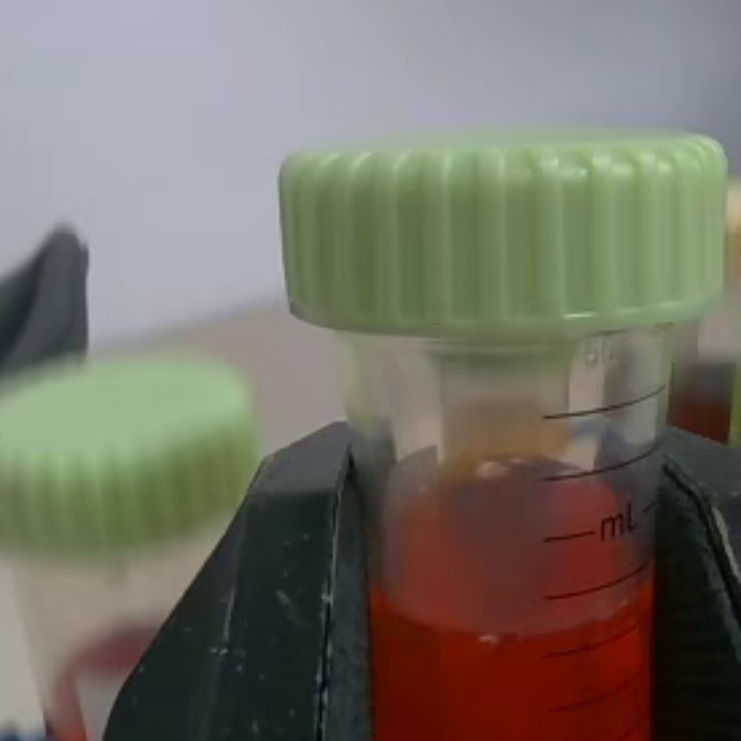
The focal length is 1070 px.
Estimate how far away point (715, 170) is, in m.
0.072
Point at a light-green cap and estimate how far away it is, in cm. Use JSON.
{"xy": [524, 229], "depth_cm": 6.6}
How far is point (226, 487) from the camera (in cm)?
12.5
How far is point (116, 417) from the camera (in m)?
0.125
